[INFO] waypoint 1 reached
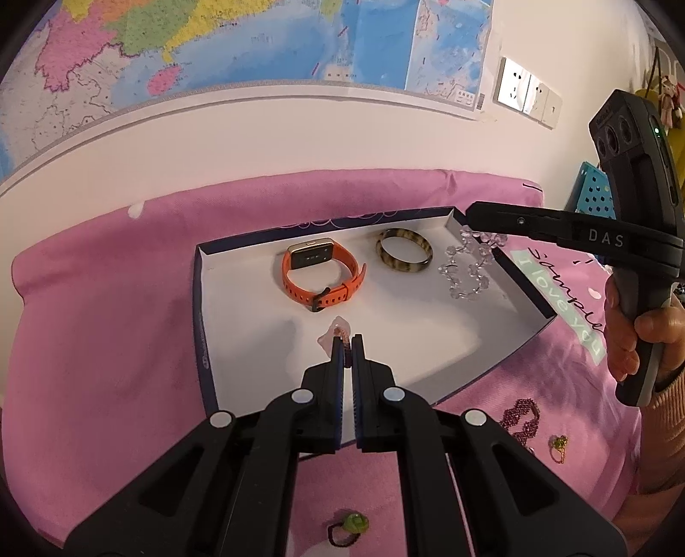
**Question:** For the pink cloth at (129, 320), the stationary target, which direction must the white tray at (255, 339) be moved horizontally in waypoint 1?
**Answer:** left

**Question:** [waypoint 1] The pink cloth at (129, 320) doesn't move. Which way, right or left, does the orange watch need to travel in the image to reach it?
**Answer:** left

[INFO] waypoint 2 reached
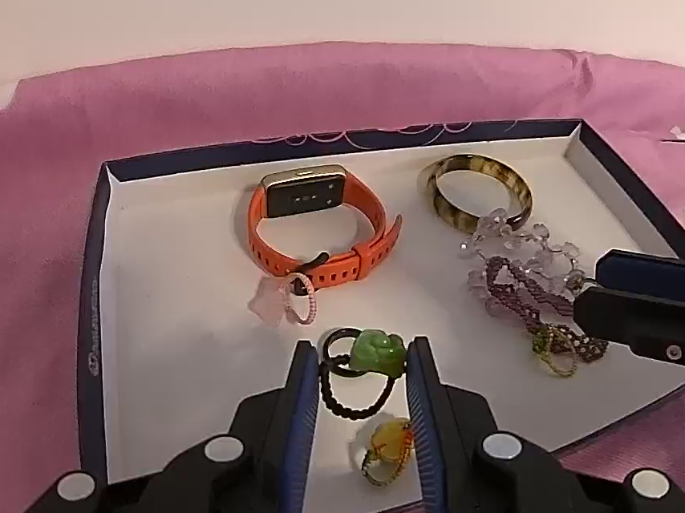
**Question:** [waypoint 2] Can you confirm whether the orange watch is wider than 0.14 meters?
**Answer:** no

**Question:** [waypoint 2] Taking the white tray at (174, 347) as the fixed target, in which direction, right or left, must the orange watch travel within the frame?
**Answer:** left

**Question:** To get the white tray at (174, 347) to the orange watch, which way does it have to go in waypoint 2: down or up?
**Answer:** up

